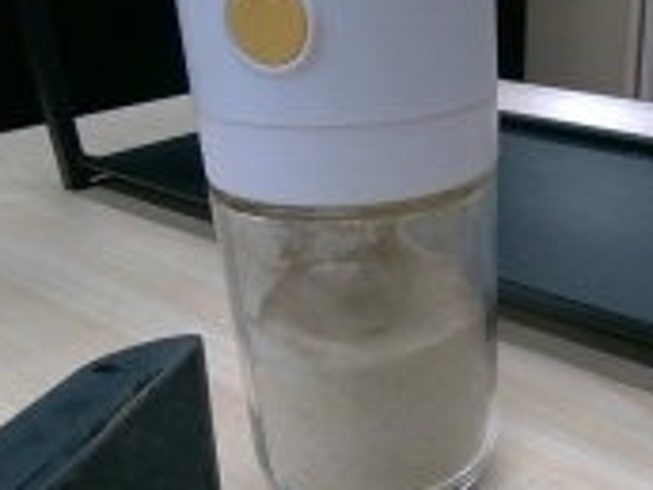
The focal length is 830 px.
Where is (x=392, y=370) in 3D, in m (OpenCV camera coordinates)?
(0.014, 0.027, 0.175)

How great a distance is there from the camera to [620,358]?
0.252m

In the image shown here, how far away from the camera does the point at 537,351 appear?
0.263 m

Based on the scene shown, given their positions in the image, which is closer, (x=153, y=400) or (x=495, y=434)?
(x=153, y=400)

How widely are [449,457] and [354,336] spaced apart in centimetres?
4.1

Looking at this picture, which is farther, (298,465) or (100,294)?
(100,294)

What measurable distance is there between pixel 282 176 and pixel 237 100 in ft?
0.051

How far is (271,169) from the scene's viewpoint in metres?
0.162

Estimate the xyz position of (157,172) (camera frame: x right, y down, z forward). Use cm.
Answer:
(-7.8, -3.4, 42.7)

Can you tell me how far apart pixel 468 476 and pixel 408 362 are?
1.56 inches

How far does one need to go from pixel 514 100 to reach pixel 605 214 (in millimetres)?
241

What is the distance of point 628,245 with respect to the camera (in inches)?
12.34

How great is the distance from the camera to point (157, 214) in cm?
41.3

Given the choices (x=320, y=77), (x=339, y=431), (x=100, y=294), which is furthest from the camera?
(x=100, y=294)

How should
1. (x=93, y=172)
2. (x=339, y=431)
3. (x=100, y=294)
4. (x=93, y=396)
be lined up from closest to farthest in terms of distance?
(x=93, y=396)
(x=339, y=431)
(x=100, y=294)
(x=93, y=172)

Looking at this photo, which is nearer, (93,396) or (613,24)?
(93,396)

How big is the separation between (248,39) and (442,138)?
0.038m

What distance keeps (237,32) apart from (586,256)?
0.194 metres

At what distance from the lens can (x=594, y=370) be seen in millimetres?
248

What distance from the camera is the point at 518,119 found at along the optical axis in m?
0.476

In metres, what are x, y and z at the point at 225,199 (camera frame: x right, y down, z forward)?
(-0.019, -0.009, 0.175)

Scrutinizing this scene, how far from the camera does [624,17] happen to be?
157.8 centimetres

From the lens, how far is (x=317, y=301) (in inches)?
6.70
